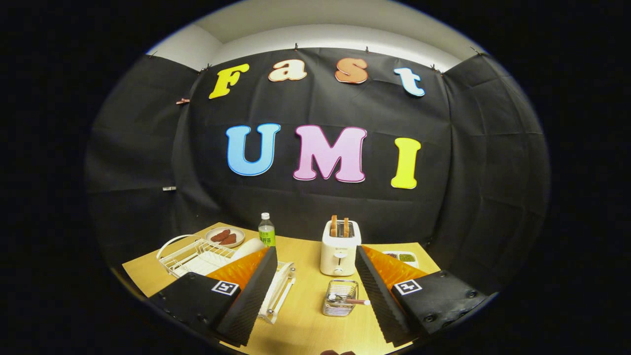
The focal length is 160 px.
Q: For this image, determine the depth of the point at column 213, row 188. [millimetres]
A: approx. 842 millimetres
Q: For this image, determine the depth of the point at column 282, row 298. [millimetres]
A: approx. 339 millimetres
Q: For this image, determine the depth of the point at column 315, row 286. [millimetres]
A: approx. 416 millimetres
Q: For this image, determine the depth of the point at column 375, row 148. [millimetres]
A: approx. 756 millimetres
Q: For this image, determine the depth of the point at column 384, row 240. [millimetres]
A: approx. 816 millimetres
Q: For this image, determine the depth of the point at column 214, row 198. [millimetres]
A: approx. 857 millimetres
